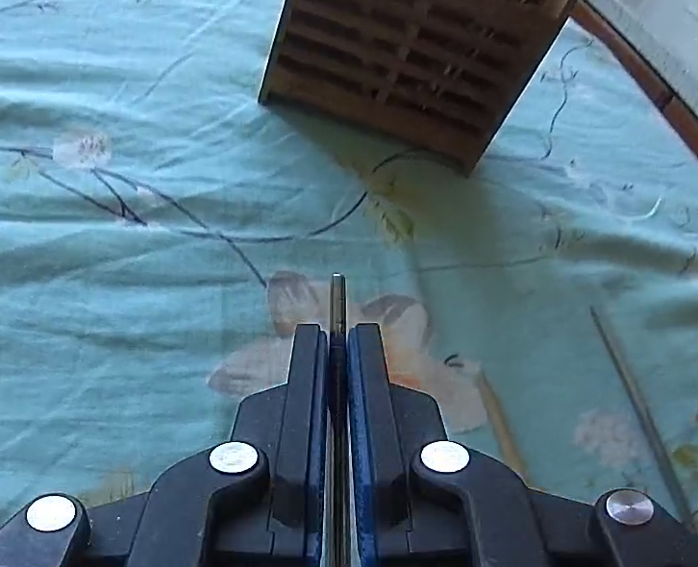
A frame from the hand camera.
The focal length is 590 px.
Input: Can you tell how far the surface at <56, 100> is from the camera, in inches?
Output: 10.7 in, roughly.
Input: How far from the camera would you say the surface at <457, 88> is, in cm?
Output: Its depth is about 31.8 cm.
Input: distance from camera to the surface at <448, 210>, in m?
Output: The surface at <448, 210> sits about 0.332 m away.
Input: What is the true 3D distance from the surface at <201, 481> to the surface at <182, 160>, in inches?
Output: approx 9.1 in
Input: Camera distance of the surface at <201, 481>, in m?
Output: Roughly 0.077 m from the viewpoint.
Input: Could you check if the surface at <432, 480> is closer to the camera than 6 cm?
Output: no
